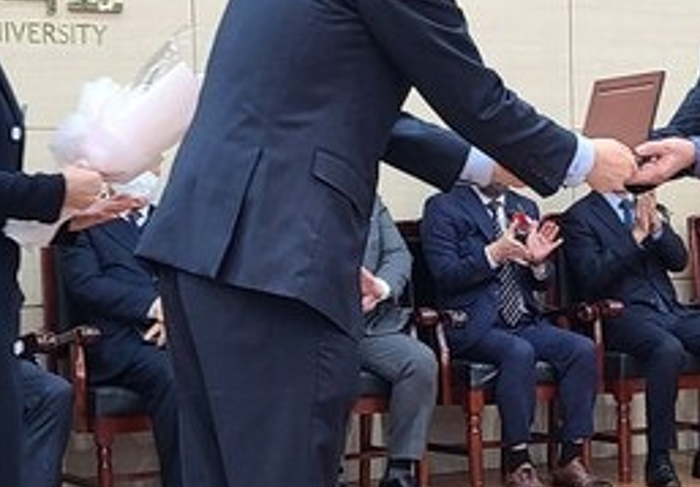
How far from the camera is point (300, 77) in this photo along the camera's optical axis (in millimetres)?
2364

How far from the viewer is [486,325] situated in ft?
18.8

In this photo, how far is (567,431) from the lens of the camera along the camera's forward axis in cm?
576

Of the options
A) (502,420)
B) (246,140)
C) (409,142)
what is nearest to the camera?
(246,140)

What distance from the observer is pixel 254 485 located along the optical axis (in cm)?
238

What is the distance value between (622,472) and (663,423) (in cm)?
25

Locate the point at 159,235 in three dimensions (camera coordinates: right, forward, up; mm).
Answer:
(-272, 2421, 11)

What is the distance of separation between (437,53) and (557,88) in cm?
436

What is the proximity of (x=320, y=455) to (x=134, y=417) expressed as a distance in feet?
9.29

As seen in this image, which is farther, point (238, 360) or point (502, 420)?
point (502, 420)

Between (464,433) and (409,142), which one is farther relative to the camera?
(464,433)

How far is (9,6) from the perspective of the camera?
573cm

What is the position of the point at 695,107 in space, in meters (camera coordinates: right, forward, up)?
(0.67, 3.25, 0.26)

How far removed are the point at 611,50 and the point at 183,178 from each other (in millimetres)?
4574

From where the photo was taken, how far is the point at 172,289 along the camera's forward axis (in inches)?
96.7

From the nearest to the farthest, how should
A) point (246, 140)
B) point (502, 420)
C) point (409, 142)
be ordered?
1. point (246, 140)
2. point (409, 142)
3. point (502, 420)

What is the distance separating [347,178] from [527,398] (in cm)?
343

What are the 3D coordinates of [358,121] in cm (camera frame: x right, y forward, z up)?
(1, 240, 17)

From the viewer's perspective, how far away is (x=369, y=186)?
8.00 ft

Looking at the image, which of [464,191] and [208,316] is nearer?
[208,316]

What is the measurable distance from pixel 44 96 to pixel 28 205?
308cm

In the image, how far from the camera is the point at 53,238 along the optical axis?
3.07m

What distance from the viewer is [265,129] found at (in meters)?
2.36
